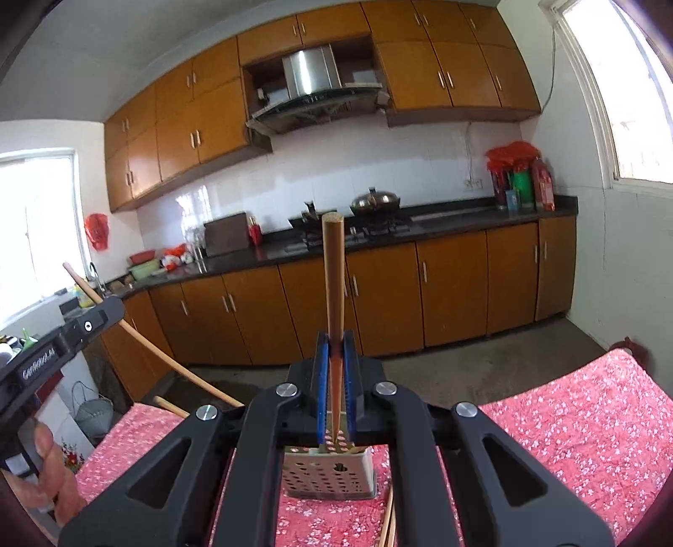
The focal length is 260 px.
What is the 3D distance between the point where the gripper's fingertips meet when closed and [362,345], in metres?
1.45

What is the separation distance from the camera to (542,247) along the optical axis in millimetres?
1191

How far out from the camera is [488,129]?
153.4cm

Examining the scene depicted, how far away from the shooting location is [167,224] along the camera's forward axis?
208.4cm

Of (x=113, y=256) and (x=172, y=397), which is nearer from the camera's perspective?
(x=172, y=397)

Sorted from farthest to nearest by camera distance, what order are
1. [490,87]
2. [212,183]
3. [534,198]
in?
[212,183] → [534,198] → [490,87]

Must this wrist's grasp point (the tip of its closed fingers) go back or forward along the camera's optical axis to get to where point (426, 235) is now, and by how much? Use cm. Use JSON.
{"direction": "forward", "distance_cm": 114.9}

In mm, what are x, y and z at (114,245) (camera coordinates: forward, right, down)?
(1760, -2070, -266)

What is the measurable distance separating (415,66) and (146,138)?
2.06 metres

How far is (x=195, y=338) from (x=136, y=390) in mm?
633

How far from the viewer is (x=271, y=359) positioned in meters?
1.62

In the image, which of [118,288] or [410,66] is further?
[118,288]

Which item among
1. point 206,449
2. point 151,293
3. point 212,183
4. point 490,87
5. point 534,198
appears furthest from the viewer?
point 212,183

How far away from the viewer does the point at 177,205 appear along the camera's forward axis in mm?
2019

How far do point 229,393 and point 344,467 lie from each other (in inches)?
60.81

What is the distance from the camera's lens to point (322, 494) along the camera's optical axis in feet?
0.84

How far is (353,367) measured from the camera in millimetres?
91

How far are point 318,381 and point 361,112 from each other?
190.7 centimetres

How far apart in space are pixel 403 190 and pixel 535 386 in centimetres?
154.0

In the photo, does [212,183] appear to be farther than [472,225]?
Yes

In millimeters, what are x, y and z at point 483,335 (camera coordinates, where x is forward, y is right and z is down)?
(1485, 974, 412)

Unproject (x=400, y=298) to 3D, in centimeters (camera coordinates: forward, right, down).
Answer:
(139.6, 35.7, 13.5)

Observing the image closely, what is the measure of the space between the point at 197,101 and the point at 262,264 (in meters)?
1.31

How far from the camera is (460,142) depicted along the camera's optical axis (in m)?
1.61

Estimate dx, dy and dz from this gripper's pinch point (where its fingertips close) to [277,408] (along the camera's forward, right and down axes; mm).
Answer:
(-61, -18, 3)

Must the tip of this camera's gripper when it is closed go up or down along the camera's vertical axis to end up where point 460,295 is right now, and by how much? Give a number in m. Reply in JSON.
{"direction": "down", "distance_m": 0.086}

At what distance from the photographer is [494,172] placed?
1.54 meters
